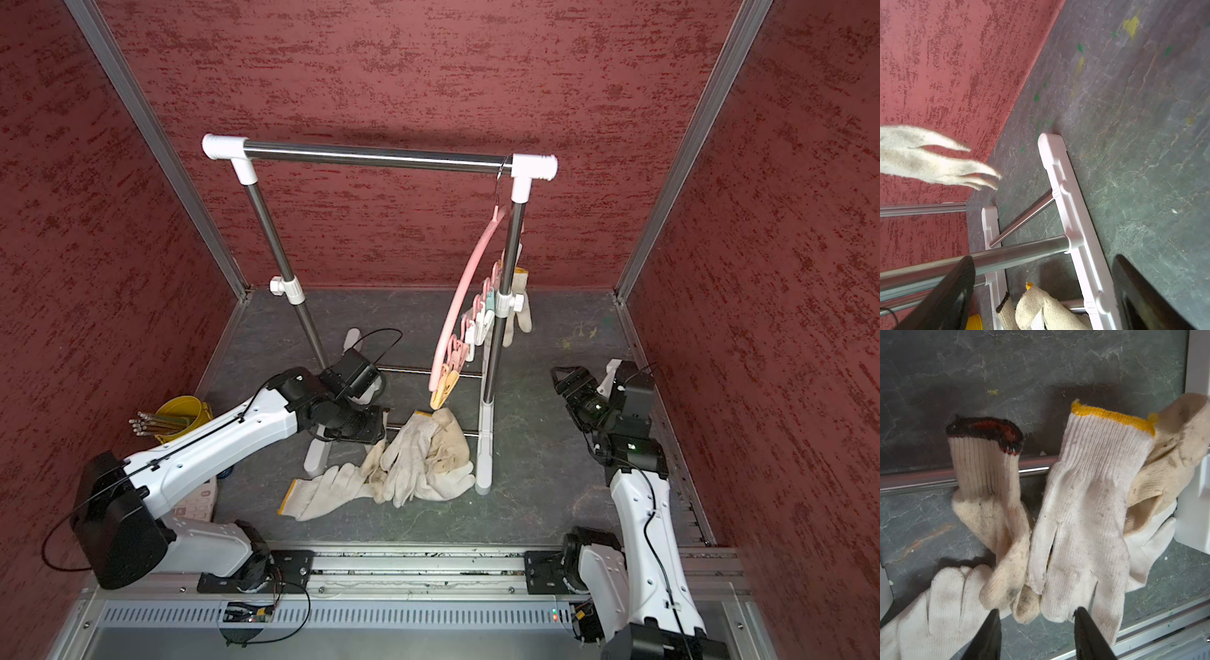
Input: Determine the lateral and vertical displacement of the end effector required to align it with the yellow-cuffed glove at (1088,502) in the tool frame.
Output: right by 4.2cm, then up by 1.6cm
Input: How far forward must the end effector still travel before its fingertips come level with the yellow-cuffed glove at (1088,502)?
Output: approximately 8.6cm
